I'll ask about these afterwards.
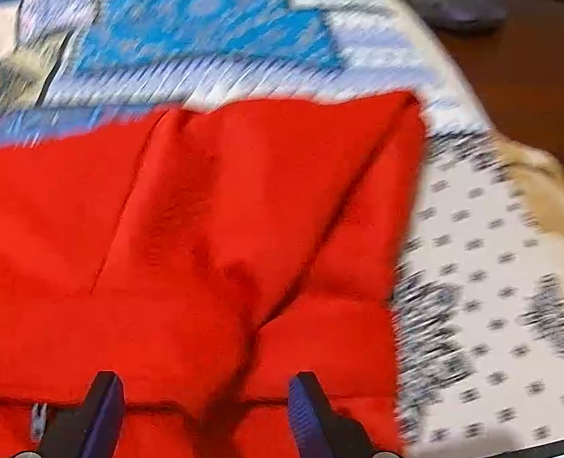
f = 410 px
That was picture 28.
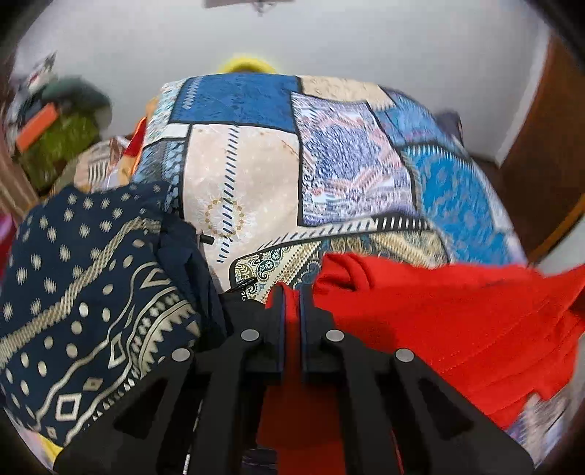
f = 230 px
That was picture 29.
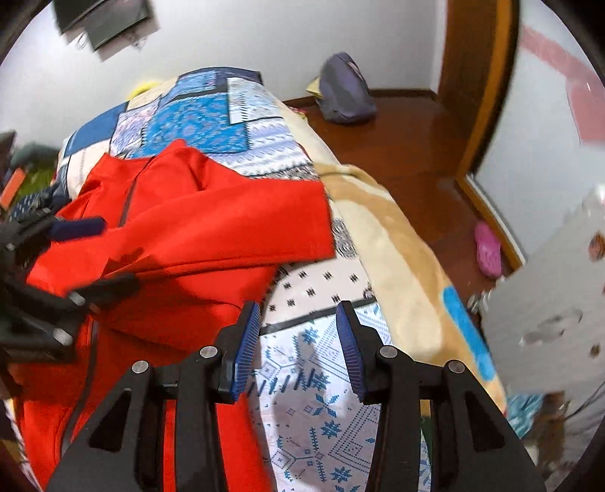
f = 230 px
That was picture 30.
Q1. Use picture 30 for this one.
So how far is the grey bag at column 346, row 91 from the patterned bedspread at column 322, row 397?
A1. That's roughly 140.9 cm.

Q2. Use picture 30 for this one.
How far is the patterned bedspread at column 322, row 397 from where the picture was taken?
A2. Depth: 14.0 cm.

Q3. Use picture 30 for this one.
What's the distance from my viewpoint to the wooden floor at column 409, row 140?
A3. It's 109.9 cm away.

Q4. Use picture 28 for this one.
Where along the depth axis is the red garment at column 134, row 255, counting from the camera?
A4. Looks like 18.7 cm.

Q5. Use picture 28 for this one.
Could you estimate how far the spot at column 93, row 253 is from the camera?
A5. 19.0 cm, roughly.

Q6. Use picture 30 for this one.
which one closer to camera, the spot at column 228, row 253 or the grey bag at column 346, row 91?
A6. The spot at column 228, row 253 is closer.

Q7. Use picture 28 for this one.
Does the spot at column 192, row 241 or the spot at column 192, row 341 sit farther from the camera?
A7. The more distant is the spot at column 192, row 241.

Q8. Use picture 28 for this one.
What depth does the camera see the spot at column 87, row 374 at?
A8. Looks like 15.1 cm.

